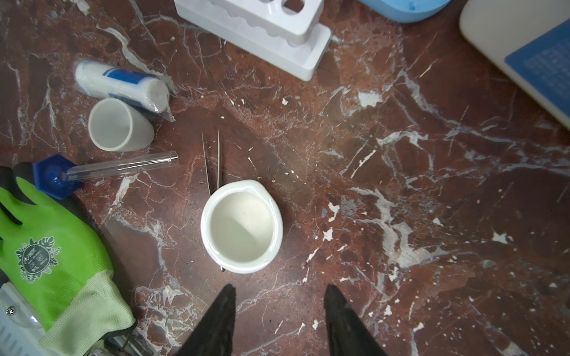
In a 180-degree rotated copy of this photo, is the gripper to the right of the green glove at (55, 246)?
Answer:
no
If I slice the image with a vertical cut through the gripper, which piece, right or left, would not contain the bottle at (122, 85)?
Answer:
right
